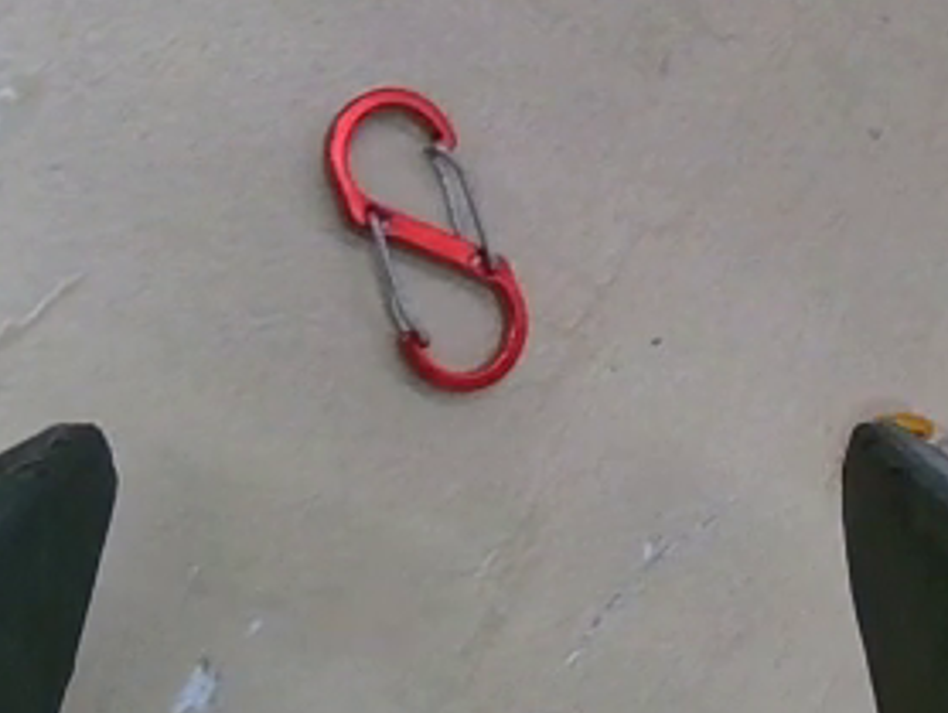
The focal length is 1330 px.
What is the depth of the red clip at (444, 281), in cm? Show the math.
True size ≈ 5.2 cm
Endpoints: (367, 93), (487, 387)
Size in pixels = √((487 - 367)² + (387 - 93)²) = 318 px
Distance = focal length · true size / size in pixels = 1330 · 5.2 / 318 = 21.7 cm
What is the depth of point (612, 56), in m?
0.236
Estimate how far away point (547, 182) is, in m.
0.229
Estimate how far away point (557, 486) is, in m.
0.225
